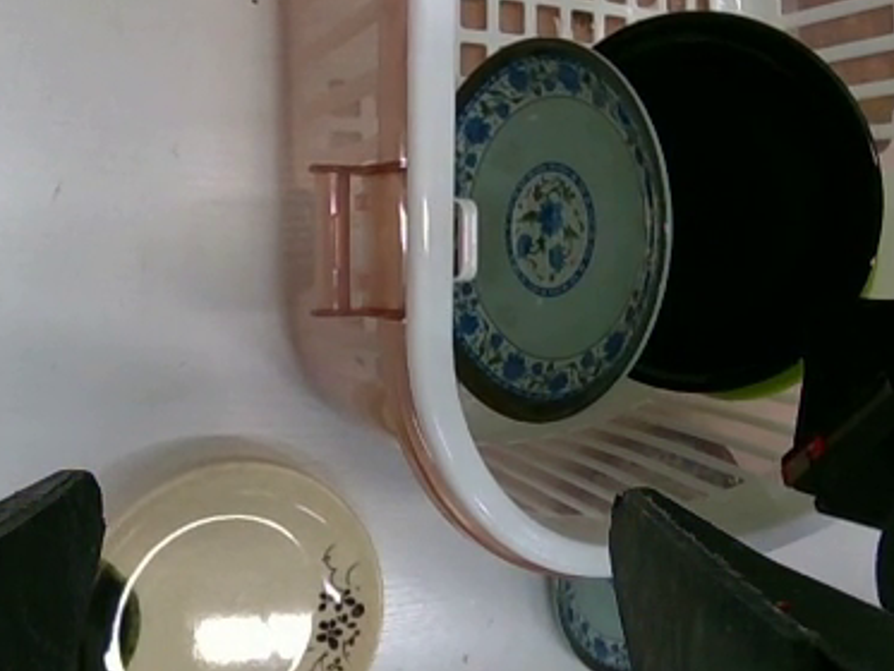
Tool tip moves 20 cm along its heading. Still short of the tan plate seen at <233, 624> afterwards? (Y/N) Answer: N
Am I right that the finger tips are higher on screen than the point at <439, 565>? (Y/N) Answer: Y
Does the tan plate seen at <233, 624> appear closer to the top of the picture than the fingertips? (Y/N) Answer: N
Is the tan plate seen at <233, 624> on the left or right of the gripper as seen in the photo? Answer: Left
